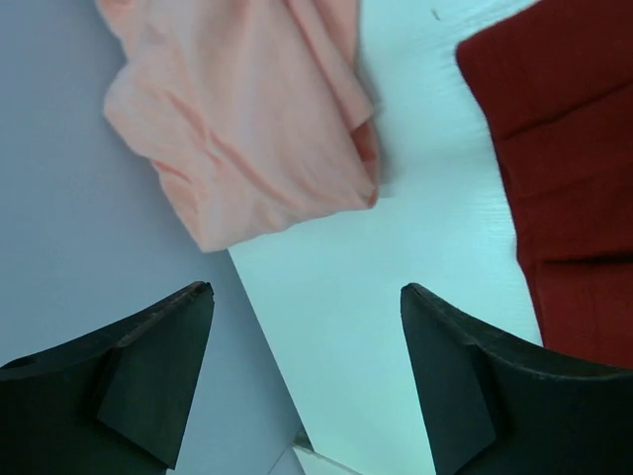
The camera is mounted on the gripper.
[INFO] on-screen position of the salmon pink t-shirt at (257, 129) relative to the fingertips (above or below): Above.
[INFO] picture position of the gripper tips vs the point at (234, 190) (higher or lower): Lower.
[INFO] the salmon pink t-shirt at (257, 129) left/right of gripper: Left.
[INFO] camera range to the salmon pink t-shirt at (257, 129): 27.0 centimeters.
